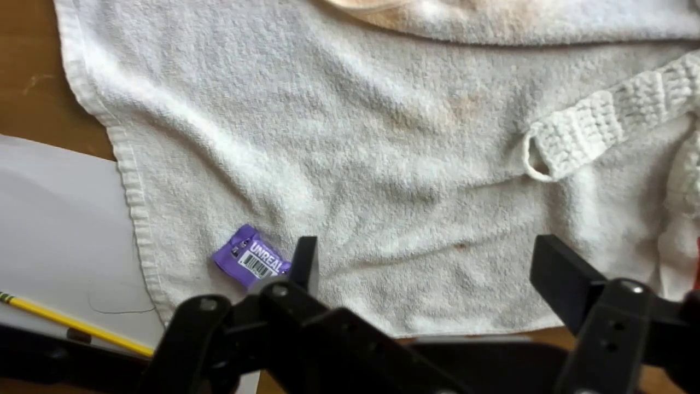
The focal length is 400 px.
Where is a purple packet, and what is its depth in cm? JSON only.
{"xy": [246, 257], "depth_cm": 34.6}
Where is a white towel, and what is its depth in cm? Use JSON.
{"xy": [383, 180], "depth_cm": 33.0}
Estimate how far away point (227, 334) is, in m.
0.10
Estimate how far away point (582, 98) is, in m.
0.30
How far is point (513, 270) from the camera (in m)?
0.36
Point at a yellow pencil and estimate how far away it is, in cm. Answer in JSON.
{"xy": [82, 329], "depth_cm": 39.2}
